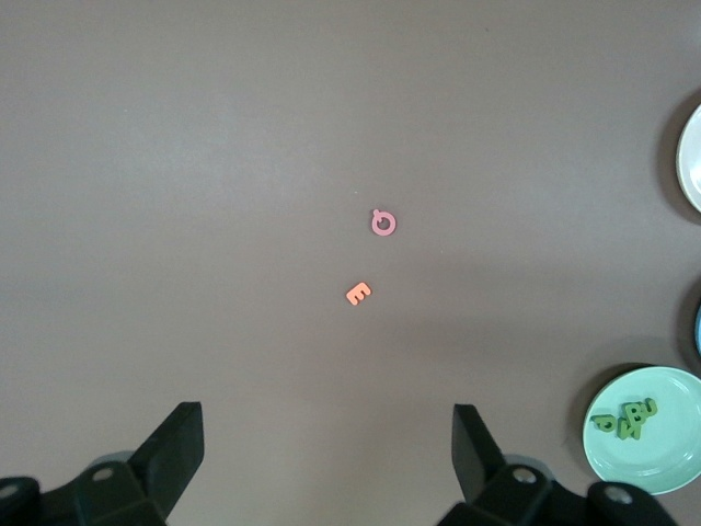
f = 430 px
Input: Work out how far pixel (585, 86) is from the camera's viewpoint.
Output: 0.569 metres
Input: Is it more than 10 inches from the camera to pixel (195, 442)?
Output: No
